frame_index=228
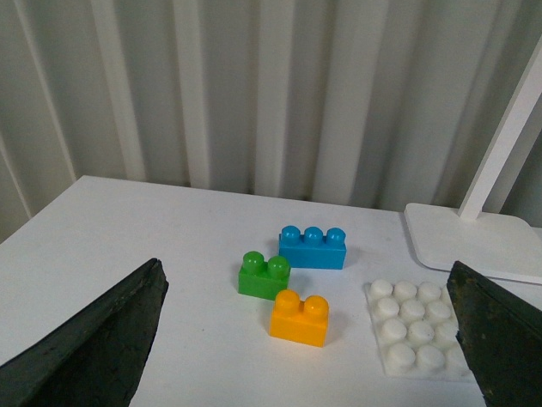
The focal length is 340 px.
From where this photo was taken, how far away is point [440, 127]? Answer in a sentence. I'd estimate 59.8 cm.
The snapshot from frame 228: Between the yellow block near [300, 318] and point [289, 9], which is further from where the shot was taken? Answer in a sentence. That would be point [289, 9].
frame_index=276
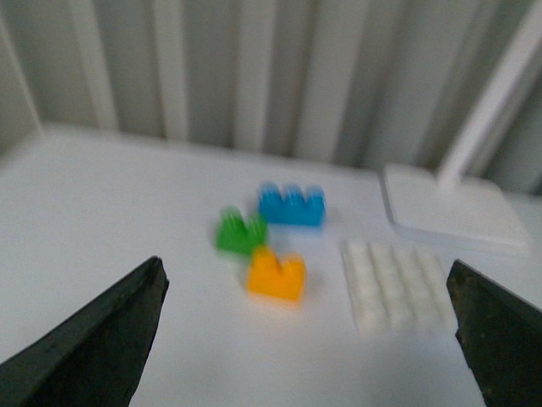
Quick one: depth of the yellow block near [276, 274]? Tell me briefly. Depth: 37.9 cm.
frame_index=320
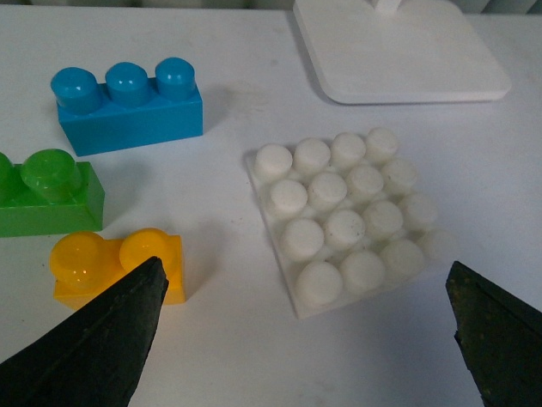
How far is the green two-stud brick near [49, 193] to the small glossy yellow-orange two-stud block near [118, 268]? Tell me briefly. 5.7 cm
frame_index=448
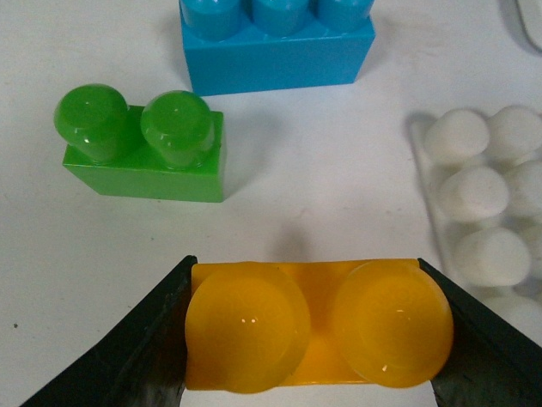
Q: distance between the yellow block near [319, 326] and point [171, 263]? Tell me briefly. Approximately 9.9 cm.
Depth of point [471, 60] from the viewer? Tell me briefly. Maybe 22.3 cm.
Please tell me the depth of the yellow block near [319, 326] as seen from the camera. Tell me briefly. 8.4 cm or so.
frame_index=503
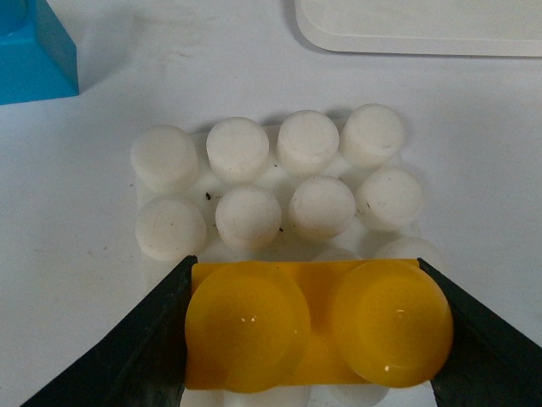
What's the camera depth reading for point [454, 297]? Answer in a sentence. Point [454, 297] sits about 8.2 cm away.
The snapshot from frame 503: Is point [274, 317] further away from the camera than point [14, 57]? no
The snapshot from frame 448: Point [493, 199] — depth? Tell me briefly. Around 16.2 cm.
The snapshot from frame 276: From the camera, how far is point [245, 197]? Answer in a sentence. It's 55.0 cm away.
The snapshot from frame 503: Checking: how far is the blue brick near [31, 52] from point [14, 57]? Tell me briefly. Close to 0.7 cm.
